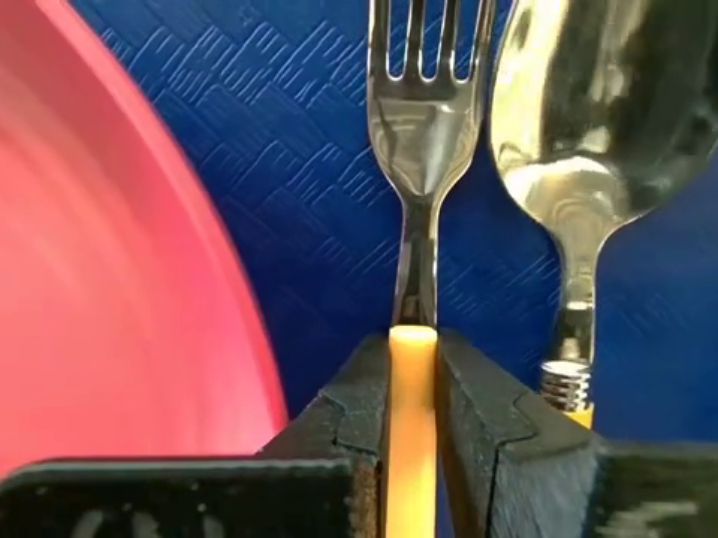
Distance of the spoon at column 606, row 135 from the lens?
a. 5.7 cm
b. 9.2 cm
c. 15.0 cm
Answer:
b
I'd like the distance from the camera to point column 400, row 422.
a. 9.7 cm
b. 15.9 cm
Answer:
a
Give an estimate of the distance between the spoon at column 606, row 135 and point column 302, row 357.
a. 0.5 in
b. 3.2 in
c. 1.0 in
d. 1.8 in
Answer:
b
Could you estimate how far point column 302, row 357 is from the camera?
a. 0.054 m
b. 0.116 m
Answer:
b
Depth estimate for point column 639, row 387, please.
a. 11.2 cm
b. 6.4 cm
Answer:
a
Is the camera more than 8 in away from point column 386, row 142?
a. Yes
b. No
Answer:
b
